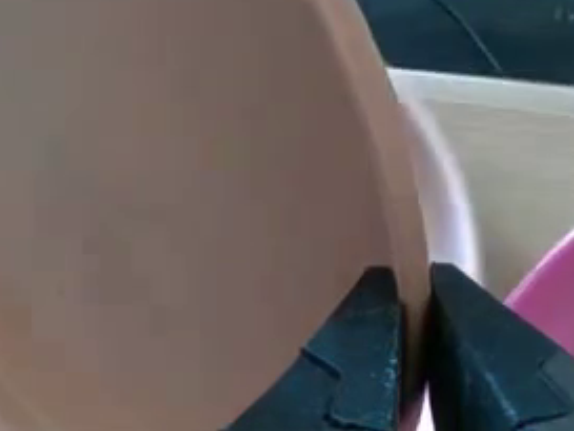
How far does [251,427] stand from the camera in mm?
61

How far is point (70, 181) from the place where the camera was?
0.153m

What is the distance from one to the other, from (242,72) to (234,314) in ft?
0.158

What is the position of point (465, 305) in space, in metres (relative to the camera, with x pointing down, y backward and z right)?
(0.012, -0.087, 0.023)

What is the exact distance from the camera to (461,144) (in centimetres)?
23.3

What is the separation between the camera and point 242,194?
125 millimetres

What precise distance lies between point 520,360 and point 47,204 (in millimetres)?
120

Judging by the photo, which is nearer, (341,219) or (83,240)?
(341,219)

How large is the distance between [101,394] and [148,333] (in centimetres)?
2.5

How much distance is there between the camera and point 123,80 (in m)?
0.134

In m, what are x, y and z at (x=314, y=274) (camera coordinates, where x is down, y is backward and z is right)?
(0.010, -0.120, 0.005)

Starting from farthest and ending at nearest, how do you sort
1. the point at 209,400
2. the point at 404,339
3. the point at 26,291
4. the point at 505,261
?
the point at 505,261, the point at 26,291, the point at 209,400, the point at 404,339

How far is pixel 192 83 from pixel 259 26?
0.065ft

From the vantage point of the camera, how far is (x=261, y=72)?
0.112 m

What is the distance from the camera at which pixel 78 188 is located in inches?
6.01

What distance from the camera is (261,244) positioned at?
0.126 metres

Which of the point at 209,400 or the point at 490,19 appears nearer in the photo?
the point at 209,400

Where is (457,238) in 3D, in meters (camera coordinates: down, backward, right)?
(0.008, -0.222, 0.057)

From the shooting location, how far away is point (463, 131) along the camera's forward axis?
233 millimetres

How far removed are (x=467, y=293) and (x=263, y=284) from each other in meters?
0.047

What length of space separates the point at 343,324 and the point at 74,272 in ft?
0.316

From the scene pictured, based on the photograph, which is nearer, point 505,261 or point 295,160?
point 295,160

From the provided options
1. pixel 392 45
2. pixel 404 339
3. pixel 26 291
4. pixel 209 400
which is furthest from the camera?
pixel 392 45
